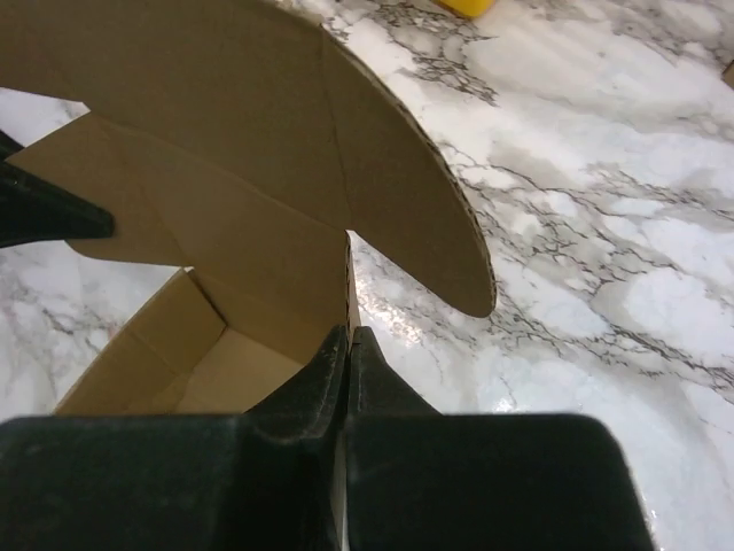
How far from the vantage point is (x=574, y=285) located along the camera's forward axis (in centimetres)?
26.2

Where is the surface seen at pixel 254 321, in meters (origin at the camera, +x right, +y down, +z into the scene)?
(-0.060, 0.023, 0.233)

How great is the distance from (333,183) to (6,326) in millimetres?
311

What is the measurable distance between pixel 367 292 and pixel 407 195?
0.577ft

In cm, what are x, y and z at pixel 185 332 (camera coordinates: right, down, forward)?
(-9.6, 2.8, 23.2)

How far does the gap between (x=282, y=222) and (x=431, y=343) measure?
0.152m

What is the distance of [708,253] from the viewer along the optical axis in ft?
0.847

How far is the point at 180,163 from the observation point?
0.135m

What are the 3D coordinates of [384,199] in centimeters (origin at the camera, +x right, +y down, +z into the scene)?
(0.3, -1.9, 10.7)

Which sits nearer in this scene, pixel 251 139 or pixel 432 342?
pixel 251 139

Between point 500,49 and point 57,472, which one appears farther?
point 500,49

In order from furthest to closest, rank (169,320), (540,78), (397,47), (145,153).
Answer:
(397,47) > (540,78) > (169,320) > (145,153)

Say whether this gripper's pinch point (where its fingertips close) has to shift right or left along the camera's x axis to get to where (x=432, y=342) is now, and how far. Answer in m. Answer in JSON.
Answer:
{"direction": "right", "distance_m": 0.043}

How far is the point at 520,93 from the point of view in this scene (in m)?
0.304

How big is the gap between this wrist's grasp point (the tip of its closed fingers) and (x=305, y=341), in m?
0.079

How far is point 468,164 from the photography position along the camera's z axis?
11.54 inches

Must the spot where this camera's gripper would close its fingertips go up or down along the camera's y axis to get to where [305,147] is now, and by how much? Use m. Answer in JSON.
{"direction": "up", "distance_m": 0.050}

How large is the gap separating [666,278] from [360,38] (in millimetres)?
264

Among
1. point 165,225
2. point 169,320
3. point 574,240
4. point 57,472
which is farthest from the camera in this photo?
point 574,240

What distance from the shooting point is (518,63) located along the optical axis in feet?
1.020

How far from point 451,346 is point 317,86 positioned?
7.81 inches

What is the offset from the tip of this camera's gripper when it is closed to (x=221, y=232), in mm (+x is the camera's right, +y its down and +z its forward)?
(-47, -36, 11)

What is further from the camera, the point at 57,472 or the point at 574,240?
the point at 574,240

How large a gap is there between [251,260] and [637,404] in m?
0.215

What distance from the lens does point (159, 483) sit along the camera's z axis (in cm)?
3.1

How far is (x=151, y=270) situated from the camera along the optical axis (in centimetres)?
30.0

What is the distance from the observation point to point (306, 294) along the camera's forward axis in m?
0.174
